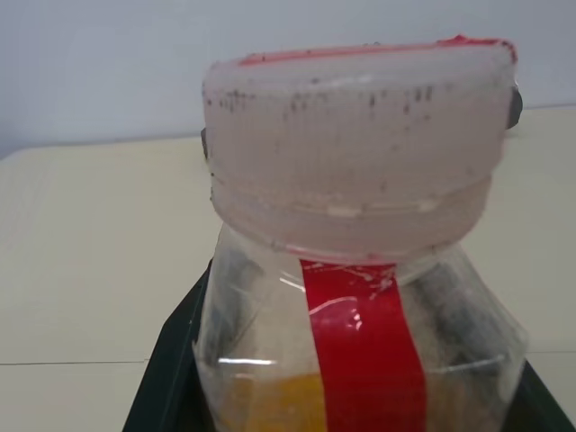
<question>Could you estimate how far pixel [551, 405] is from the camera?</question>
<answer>~2.5 inches</answer>
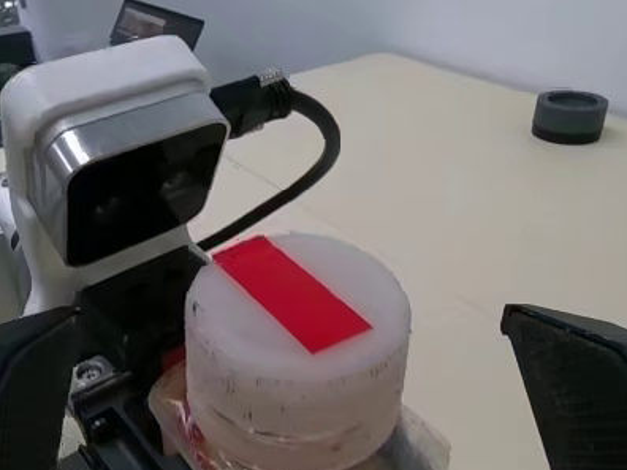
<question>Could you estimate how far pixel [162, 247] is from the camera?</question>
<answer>~6.3 inches</answer>
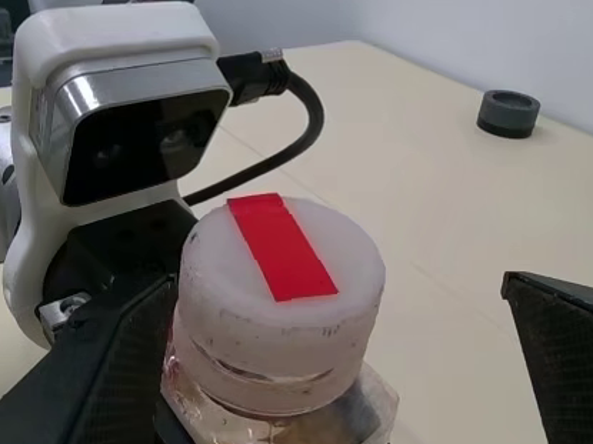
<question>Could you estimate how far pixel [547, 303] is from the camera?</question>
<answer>~3.5 inches</answer>
